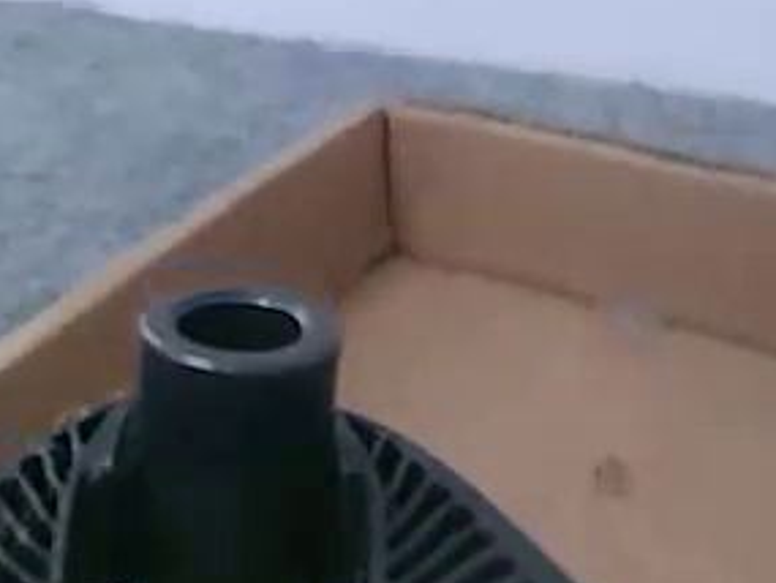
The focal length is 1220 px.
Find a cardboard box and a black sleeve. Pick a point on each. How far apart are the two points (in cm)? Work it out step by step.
Cardboard box: pixel (690, 243), depth ≈ 27.0 cm
Black sleeve: pixel (230, 524), depth ≈ 10.9 cm
Difference across the image ≈ 9.3 cm
Depth difference = 27.0 - 10.9 = 16.1 cm
Straight-line distance = sqrt(difference across the image^2 + depth difference^2) = sqrt(9.3^2 + 16.1^2) = 18.6 cm
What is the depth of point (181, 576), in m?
0.112
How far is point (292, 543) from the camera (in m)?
0.112
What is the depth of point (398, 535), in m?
0.102
